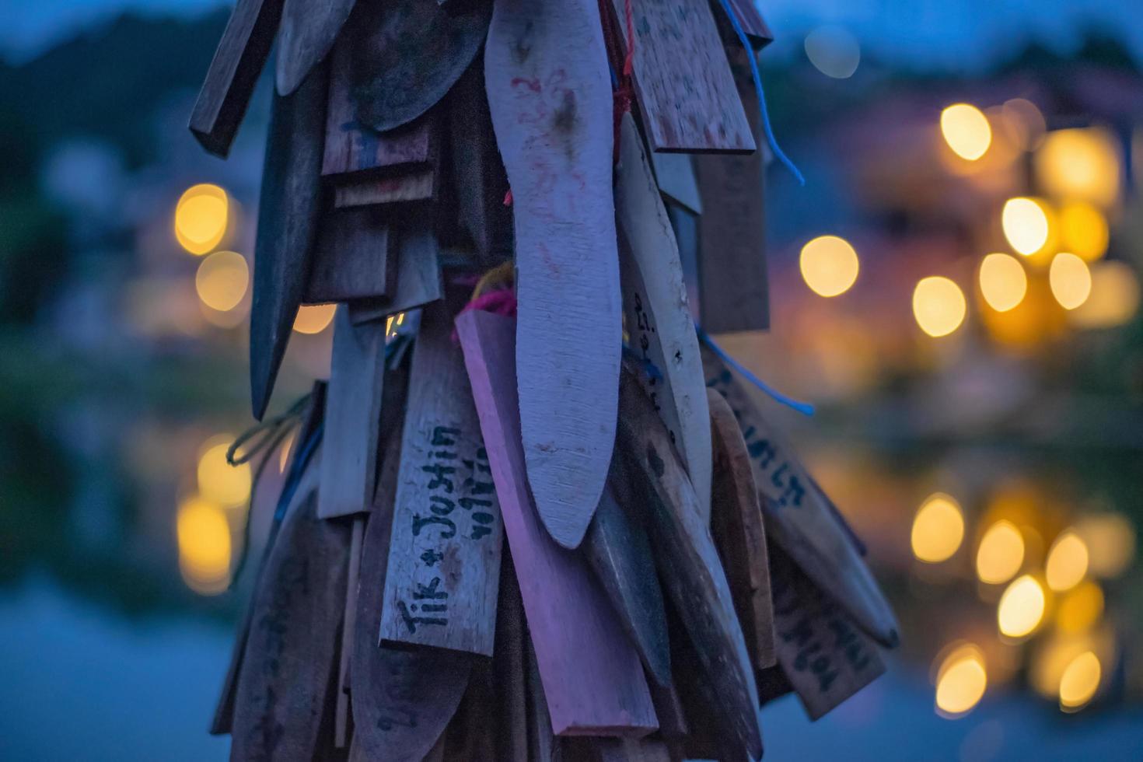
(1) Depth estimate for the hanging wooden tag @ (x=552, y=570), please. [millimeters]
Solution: 521 millimetres
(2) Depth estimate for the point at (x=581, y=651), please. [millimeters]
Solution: 518 millimetres
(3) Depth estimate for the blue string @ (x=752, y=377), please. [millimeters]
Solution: 599 millimetres
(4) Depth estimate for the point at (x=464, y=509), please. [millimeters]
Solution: 535 millimetres
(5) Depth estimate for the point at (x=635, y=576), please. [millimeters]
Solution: 522 millimetres
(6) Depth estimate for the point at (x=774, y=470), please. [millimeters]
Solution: 589 millimetres
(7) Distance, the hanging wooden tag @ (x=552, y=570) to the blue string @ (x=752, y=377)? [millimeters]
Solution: 126 millimetres
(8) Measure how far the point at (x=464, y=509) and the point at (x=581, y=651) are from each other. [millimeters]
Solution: 63 millimetres
